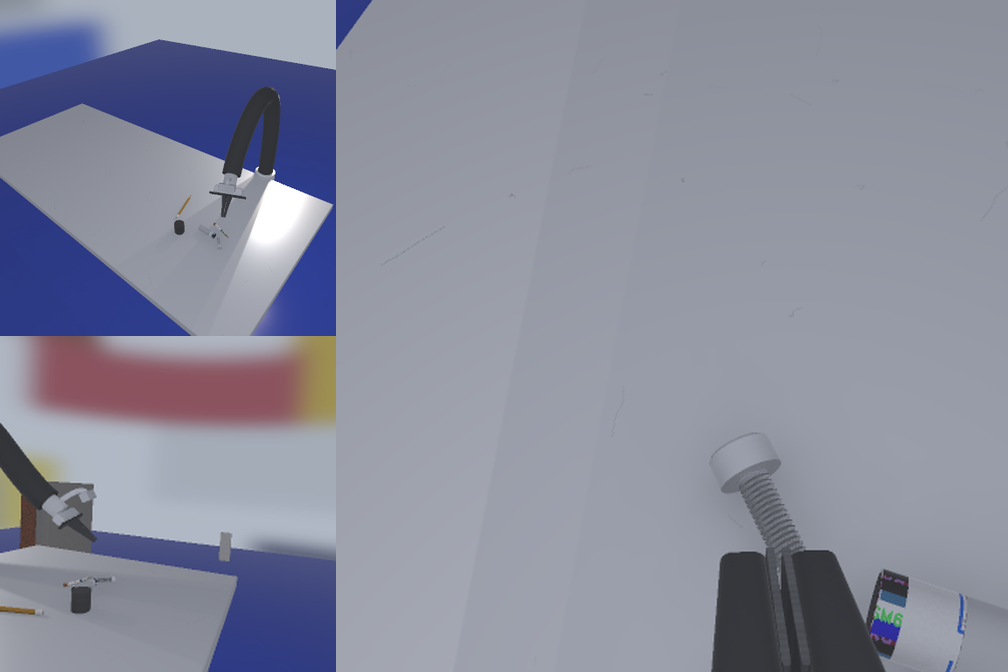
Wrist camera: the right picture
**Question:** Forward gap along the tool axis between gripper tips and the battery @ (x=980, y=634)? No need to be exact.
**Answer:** About 2 in along the axis.

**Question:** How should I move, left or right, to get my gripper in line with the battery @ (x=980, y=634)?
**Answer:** I'd say right.

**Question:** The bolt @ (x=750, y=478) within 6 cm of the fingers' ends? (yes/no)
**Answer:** No.

